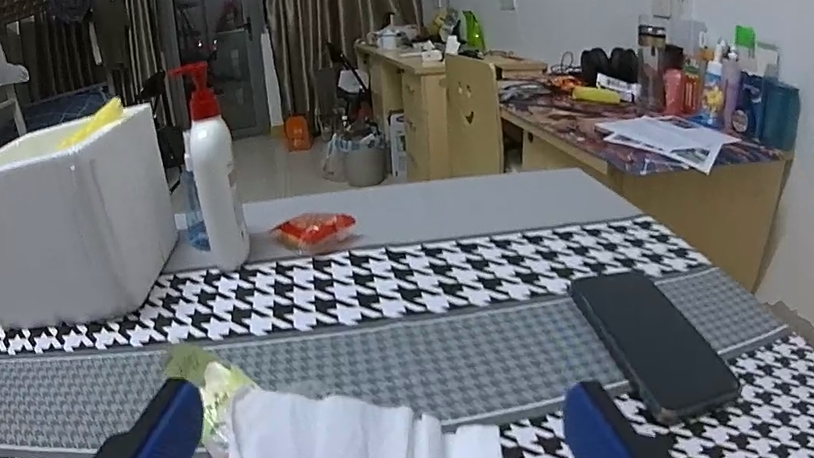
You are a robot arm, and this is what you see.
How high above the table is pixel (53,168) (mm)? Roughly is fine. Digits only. 153
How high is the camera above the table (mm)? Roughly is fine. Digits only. 227
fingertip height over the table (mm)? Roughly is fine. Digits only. 134
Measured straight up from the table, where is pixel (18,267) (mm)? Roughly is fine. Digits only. 71
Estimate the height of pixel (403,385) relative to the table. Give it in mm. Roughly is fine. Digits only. 0
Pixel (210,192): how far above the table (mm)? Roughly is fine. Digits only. 84
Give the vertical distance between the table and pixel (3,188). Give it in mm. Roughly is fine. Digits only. 146
